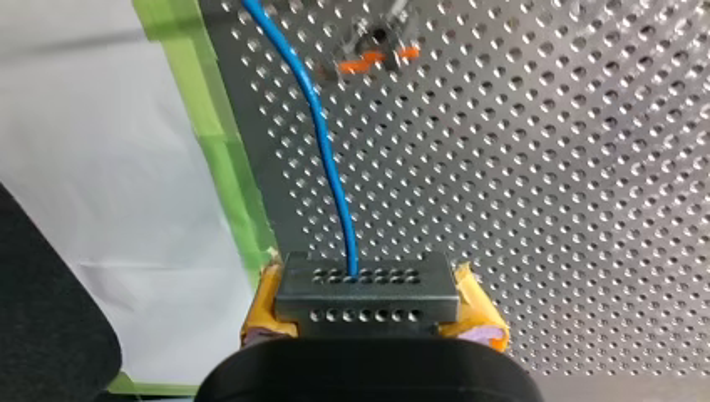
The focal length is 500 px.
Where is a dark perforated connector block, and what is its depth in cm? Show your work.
Location: (392, 302)
Opposite edges: (277, 294), (456, 294)
Size in pixels = 456 - 277 = 179 px
True size ≈ 4.0 cm
Distance from the camera = focal length * true size / size in pixels = 500 * 4.0 / 179 = 11.2 cm
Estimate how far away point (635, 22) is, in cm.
31.5
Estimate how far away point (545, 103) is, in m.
0.360
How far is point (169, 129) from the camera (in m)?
0.434
